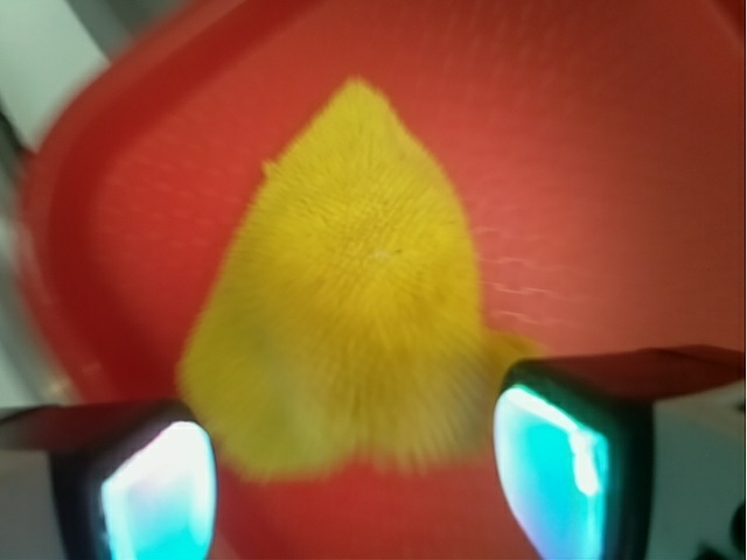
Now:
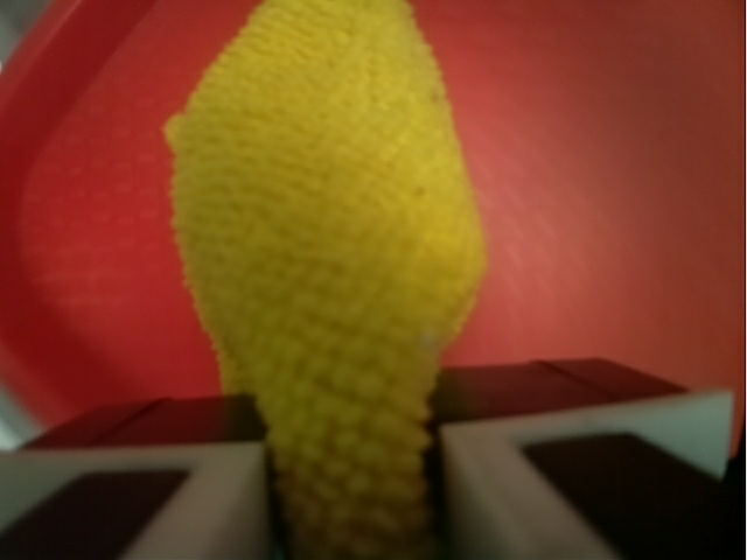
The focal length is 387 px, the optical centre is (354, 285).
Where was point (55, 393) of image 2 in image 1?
[102, 371]
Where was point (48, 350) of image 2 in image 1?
[102, 326]
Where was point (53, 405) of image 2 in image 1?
[98, 382]
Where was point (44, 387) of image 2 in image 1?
[93, 363]
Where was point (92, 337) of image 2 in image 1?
[146, 322]
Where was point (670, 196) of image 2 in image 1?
[695, 302]
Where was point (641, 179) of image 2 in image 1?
[674, 282]
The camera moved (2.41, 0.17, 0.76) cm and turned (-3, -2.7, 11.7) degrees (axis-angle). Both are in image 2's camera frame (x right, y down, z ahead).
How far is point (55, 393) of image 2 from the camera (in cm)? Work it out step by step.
Match in image 1: (102, 371)
Lens distortion: too large to triangulate
Estimated depth ≈ 10.3 cm
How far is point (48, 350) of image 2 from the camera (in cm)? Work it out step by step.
Match in image 1: (102, 326)
Lens distortion: too large to triangulate
Estimated depth ≈ 10.7 cm
